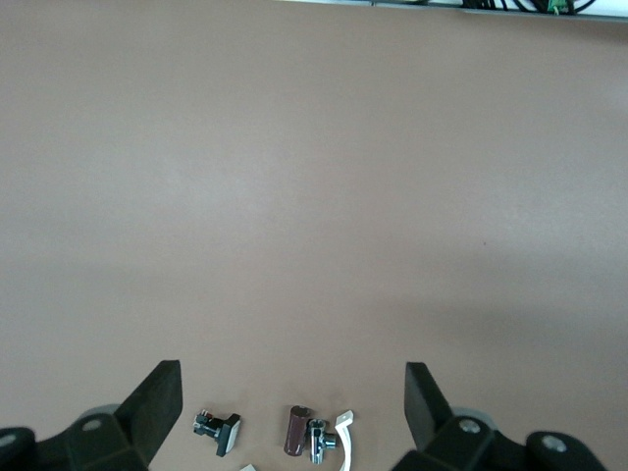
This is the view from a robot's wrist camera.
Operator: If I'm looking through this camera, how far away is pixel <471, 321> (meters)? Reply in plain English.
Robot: Along the camera's viewing axis, pixel <471, 321> is 0.531 meters out.
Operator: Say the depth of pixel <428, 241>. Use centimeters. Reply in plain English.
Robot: The camera is separated from pixel <428, 241> by 52.9 centimeters.
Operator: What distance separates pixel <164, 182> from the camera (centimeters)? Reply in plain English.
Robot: Looking through the camera, pixel <164, 182> is about 55.1 centimeters away.
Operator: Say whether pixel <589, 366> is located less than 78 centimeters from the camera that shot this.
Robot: Yes.
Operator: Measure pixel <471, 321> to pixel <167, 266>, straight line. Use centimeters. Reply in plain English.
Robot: As the crow flies, pixel <471, 321> to pixel <167, 266> is 44.4 centimeters.
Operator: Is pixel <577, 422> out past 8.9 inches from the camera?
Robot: Yes.
